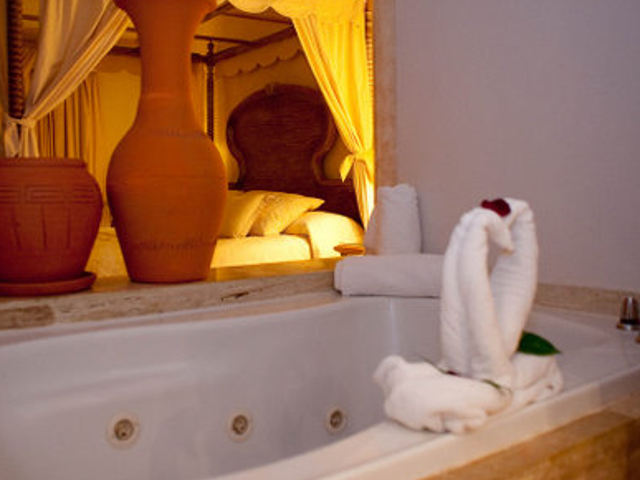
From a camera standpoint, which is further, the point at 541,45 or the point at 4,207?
the point at 541,45

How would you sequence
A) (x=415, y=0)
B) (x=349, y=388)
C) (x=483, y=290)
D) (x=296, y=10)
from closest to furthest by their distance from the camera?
1. (x=483, y=290)
2. (x=349, y=388)
3. (x=415, y=0)
4. (x=296, y=10)

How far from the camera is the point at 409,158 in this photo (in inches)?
87.0

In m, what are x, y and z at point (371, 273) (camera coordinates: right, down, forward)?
(0.15, 0.10, 1.82)

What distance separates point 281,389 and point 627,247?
982mm

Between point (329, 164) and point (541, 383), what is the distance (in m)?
3.73

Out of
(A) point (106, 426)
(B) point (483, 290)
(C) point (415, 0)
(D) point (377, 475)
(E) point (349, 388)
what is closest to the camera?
(D) point (377, 475)

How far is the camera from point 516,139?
1.83 metres

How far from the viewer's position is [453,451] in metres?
0.78

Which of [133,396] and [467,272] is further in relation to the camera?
[133,396]

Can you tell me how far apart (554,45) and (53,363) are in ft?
5.12

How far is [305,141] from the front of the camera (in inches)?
185

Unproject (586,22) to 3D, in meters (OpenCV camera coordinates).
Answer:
(0.72, -0.59, 1.62)

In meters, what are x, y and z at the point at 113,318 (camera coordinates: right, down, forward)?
(-0.55, 0.21, 1.53)

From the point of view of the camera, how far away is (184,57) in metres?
1.79

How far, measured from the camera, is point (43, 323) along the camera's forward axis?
1439mm

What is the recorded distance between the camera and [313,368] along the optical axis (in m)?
1.59

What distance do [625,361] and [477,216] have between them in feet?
1.75

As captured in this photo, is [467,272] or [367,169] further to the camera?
[367,169]

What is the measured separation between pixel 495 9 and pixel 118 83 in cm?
594

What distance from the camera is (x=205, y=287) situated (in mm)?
1707

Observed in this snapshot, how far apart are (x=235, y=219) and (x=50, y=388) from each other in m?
3.06

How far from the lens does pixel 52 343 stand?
4.07 feet
